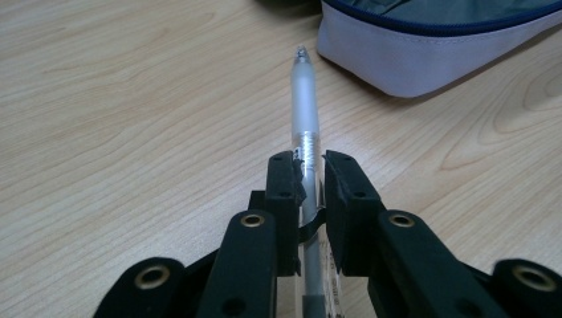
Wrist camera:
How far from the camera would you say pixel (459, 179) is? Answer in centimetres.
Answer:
14.8 centimetres
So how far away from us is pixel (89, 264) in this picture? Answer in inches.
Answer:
5.2 inches
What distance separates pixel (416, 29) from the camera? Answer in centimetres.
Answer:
13.8 centimetres
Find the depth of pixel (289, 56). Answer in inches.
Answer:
8.4 inches
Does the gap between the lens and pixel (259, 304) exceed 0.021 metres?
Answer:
yes
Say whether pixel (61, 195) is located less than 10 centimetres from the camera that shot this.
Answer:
no
